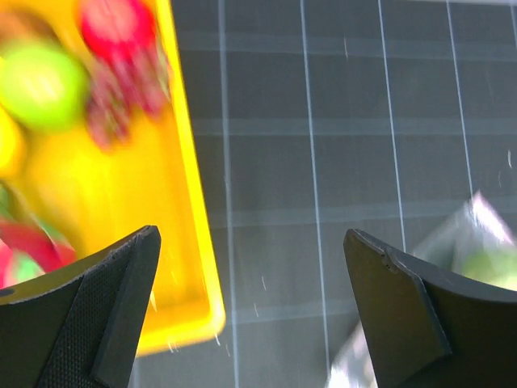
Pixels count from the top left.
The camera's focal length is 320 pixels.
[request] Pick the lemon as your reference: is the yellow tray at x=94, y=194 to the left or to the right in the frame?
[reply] right
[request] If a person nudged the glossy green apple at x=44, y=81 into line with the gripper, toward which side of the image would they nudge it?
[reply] right
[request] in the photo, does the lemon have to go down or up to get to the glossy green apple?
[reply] up
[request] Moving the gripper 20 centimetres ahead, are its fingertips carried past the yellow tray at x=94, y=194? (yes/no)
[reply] yes
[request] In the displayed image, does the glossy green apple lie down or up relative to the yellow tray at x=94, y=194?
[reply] up
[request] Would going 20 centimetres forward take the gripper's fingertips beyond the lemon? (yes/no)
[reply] yes
